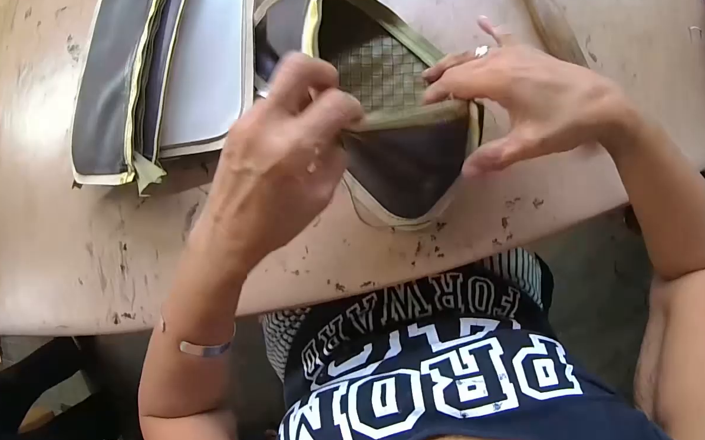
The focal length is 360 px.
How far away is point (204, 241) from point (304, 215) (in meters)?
0.06

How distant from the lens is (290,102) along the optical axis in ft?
0.55

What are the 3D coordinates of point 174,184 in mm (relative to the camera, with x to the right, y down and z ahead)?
(-164, -28, 302)

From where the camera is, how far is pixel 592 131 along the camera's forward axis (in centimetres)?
16.3

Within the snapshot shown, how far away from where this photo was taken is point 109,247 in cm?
31.5

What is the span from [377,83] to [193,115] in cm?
15.5

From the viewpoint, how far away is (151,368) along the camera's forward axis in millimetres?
219

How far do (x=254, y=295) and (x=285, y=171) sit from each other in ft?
0.54

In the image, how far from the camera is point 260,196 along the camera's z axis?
174mm

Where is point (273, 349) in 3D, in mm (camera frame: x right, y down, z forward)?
(-105, 173, 449)

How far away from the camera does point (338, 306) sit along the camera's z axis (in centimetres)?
37.9

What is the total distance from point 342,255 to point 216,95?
166 mm

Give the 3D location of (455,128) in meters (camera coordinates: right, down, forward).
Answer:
(0.066, -0.059, 0.221)

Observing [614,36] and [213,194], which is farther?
[614,36]

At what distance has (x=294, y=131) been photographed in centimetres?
16.5

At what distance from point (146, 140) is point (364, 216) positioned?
18.7cm

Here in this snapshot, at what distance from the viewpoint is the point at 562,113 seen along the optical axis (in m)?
0.16

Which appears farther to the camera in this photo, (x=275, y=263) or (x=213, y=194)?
(x=275, y=263)

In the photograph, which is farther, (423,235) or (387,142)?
(423,235)

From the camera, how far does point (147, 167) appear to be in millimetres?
248

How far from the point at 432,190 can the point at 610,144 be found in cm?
12.9
